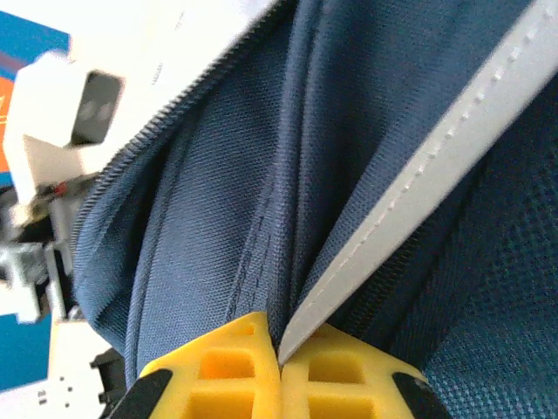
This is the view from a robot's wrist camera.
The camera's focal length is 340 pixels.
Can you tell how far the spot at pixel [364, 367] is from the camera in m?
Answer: Roughly 0.066 m from the viewpoint.
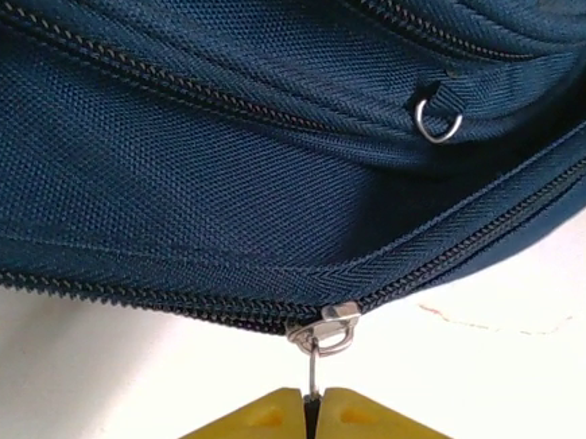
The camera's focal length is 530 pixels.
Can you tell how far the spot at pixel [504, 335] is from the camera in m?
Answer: Roughly 0.197 m from the viewpoint.
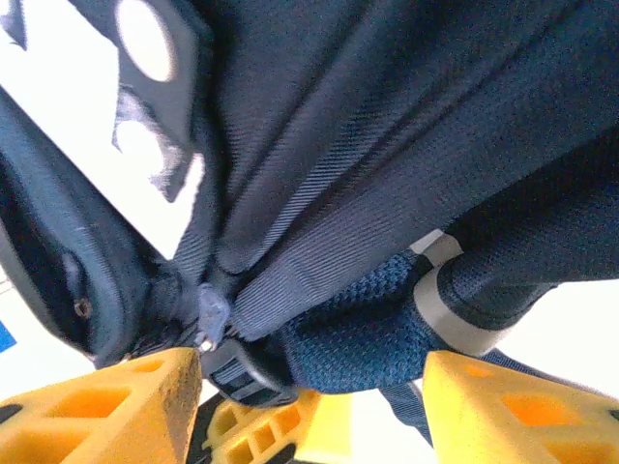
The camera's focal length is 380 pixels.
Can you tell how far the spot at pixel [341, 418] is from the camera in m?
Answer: Roughly 0.161 m from the viewpoint.
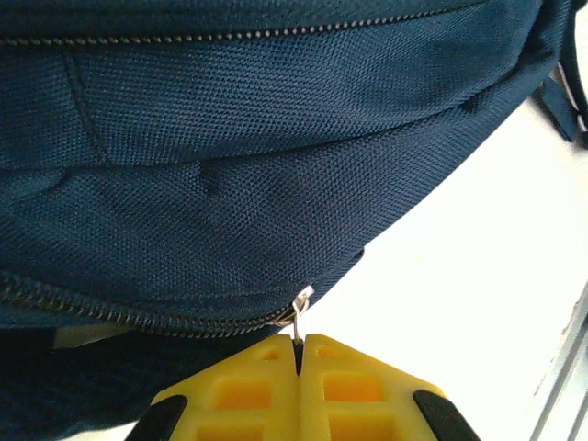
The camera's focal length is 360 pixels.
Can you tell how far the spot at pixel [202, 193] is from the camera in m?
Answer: Roughly 0.086 m from the viewpoint.
